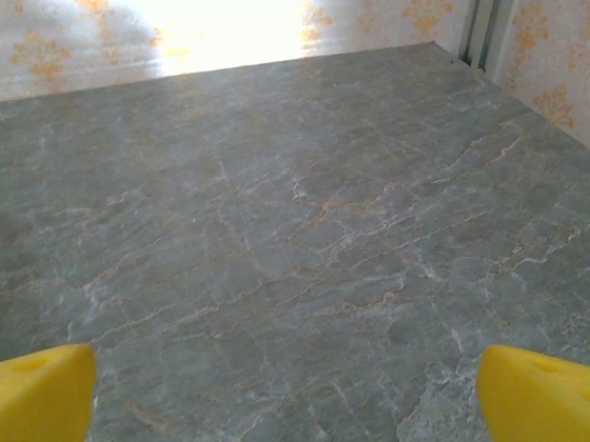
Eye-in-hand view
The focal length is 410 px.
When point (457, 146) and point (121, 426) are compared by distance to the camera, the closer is point (121, 426).
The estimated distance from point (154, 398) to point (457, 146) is 27.1 cm.
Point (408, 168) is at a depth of 30.2 cm.
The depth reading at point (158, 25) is 42.5 cm.
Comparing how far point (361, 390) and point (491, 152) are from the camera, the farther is point (491, 152).
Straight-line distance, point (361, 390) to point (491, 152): 21.9 cm.
